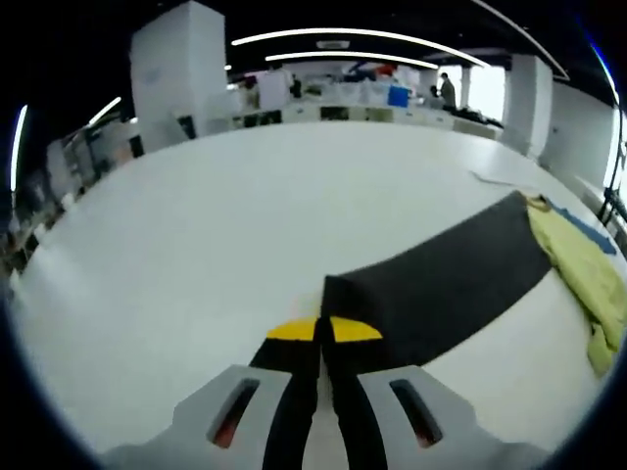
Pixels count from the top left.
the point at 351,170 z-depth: 0.350 meters
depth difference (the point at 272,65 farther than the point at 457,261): 4.276 meters
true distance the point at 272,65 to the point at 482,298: 6.573 meters
